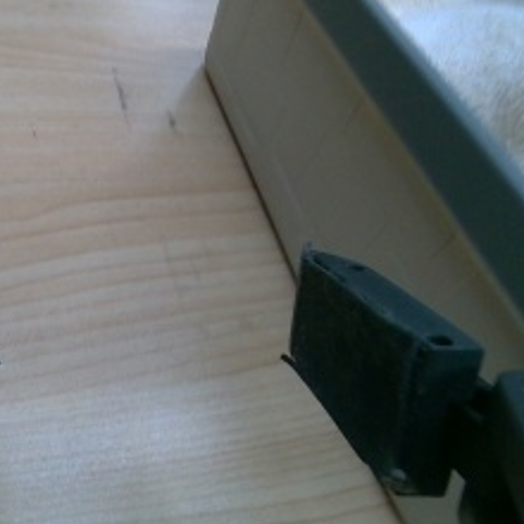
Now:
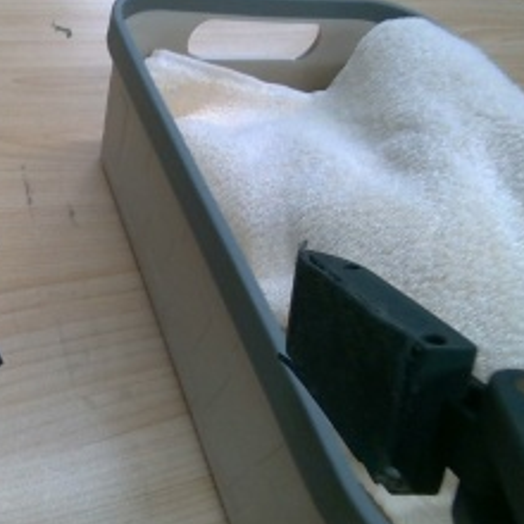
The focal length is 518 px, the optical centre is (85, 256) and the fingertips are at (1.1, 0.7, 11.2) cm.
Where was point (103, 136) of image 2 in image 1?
[208, 45]
